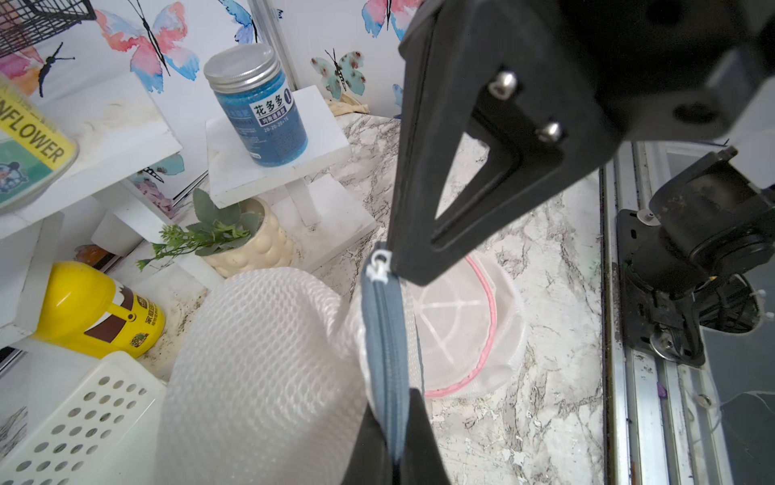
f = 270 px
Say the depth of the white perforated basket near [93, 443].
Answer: 11.0 in
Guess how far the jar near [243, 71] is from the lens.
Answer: 8.8 in
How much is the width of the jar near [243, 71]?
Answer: 2.4 in
